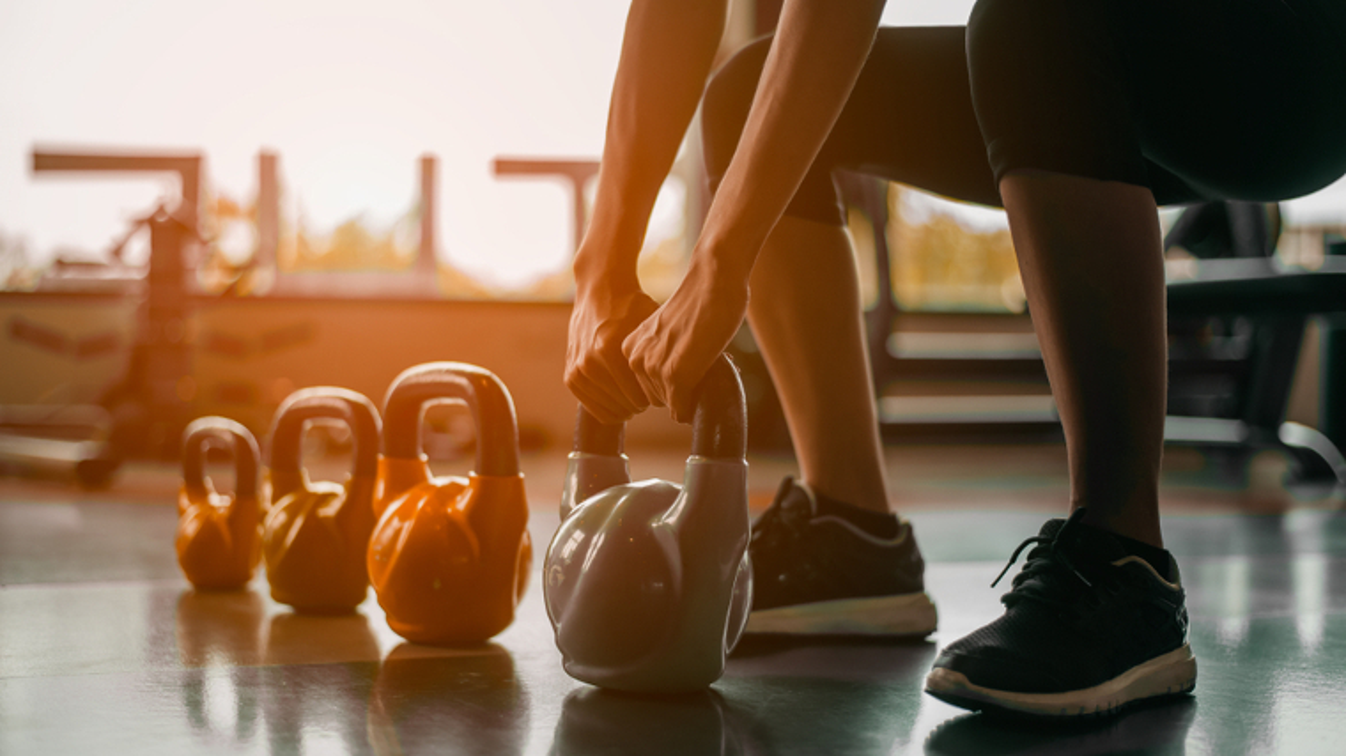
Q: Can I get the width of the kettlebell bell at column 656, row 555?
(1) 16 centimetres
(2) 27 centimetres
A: 1
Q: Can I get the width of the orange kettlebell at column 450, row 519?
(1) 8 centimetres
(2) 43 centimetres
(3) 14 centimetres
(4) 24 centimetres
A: 3
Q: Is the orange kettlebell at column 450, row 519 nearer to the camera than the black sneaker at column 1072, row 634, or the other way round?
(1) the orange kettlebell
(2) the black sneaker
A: 2
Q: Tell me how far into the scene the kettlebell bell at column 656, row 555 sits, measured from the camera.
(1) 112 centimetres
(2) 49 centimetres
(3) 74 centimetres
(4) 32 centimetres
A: 1
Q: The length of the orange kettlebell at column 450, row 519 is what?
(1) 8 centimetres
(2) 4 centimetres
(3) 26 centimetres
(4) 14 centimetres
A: 3
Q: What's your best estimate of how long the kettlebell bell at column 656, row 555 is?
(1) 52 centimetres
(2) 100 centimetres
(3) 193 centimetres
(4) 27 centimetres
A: 4
